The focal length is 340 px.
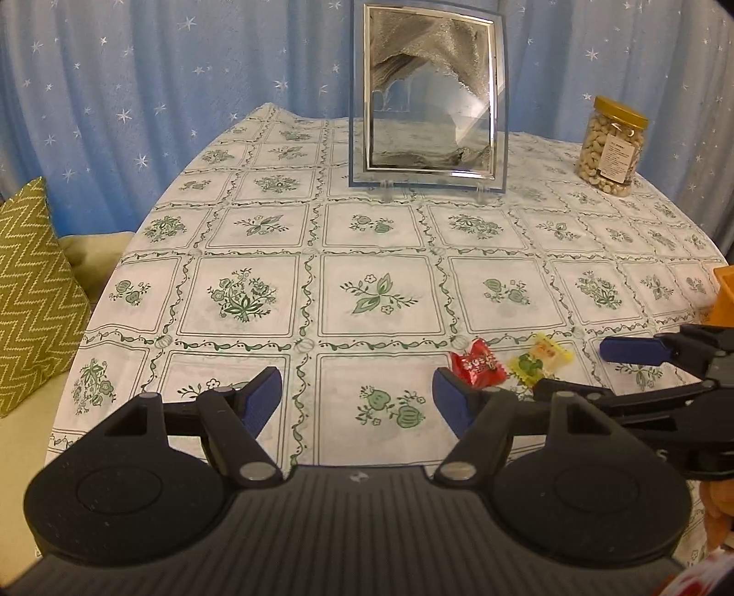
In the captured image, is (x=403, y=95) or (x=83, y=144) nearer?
(x=403, y=95)

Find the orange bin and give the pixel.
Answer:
(724, 294)

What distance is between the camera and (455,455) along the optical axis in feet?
0.216

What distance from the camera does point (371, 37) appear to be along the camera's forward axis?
0.910ft

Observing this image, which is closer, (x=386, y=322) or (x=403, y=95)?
(x=386, y=322)

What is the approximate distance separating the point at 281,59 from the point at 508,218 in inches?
18.89

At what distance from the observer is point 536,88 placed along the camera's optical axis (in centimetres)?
57.4

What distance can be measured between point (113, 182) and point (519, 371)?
2.897ft

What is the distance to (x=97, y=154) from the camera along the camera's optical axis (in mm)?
603

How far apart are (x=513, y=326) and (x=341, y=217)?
7.02 inches

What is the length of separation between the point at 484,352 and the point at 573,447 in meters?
0.145

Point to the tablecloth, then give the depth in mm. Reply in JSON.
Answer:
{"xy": [376, 294], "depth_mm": 246}

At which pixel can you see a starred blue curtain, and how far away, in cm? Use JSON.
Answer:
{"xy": [161, 92], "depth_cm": 51.8}

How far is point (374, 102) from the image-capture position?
1.004 ft

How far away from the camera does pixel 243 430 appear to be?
75 mm

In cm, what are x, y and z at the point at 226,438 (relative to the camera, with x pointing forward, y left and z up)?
(7.1, 3.1, -3.5)

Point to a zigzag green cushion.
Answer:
[32, 298]

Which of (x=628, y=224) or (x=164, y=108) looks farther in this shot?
(x=164, y=108)

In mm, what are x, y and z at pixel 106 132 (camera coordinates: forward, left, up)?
(543, 554, 348)

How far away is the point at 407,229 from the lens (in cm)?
30.1

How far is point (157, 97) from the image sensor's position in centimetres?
52.3
